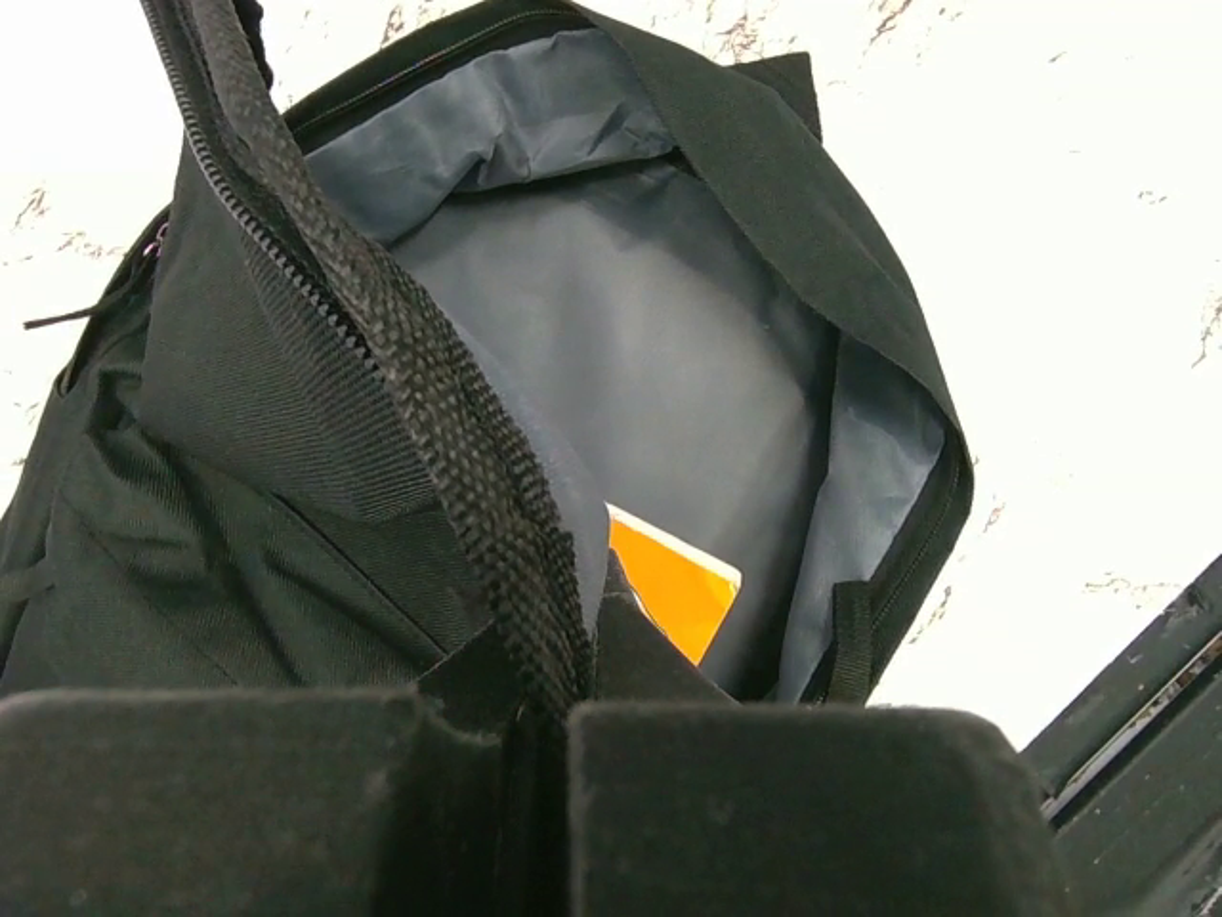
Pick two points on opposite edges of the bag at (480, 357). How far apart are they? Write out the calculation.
True span ≈ 32.5 cm
Endpoints: (83, 337), (943, 382)
Apparent span = sqrt((943 - 83)^2 + (382 - 337)^2) = 861 px
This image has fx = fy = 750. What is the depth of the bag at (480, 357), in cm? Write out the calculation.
Depth = focal length * true span / apparent span = 750 * 32.5 / 861 = 28.3 cm
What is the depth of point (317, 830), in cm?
3.1
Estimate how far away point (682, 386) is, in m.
0.299
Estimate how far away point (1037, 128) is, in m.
0.305
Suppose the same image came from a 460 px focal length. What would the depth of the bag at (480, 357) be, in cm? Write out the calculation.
Depth = focal length * true span / apparent span = 460 * 32.5 / 861 = 17.4 cm
